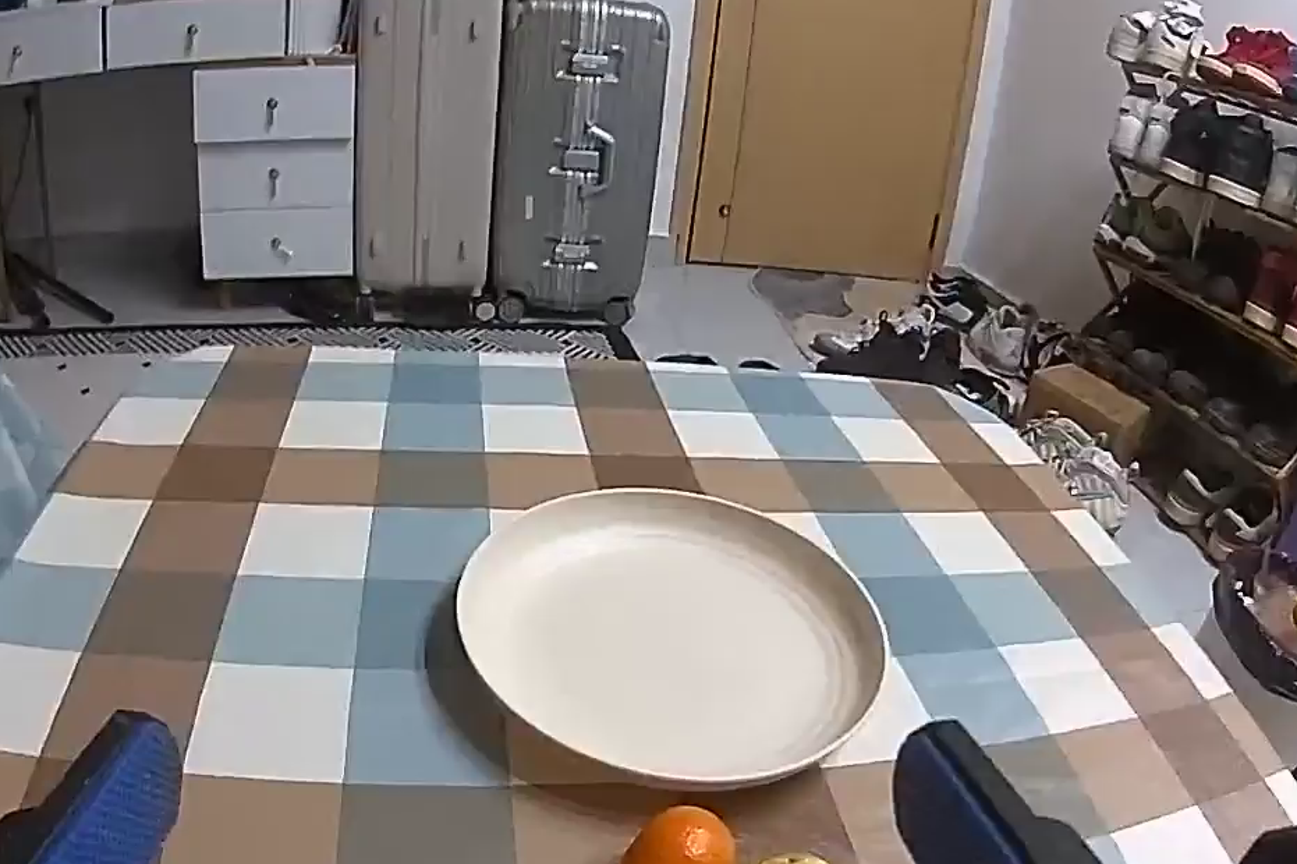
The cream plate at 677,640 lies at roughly 39.8 cm from the camera.
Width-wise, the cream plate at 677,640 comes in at 19.8 cm.
